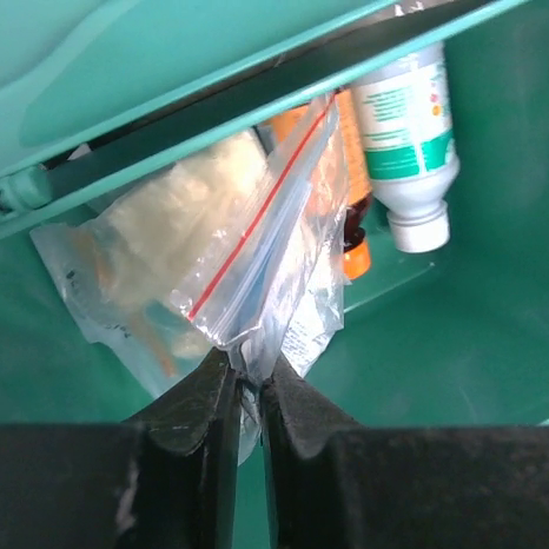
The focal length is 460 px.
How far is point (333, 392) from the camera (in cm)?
24.0
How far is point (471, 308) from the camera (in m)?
0.247
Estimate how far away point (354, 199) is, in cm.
20.5
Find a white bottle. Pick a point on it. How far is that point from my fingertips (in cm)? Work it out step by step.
Where the fingertips would meet: at (249, 344), depth: about 14.9 cm
White bottle: at (401, 100), depth: about 19.6 cm
Ahead = object depth - fingertip depth = 19.6 - 14.9 = 4.7 cm
Right of the fingertips: about 6.4 cm
Down from the fingertips: about -9.8 cm
Total distance = sqrt(ahead^2 + right^2 + down^2) = sqrt(4.7^2 + 6.4^2 + (-9.8)^2) = 12.6 cm
